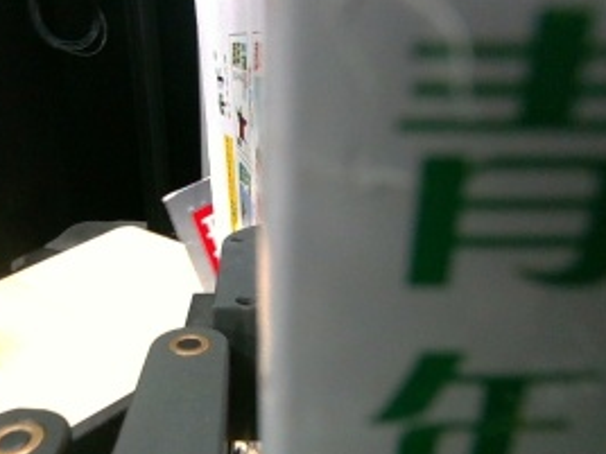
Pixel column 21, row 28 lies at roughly 145.0 cm from the camera.
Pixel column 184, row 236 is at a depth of 29.3 cm.
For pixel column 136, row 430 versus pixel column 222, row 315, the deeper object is pixel column 222, row 315.
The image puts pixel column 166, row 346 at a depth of 8.1 cm.
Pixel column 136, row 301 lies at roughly 63.8 cm from the camera.
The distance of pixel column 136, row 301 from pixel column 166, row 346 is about 59.7 cm.
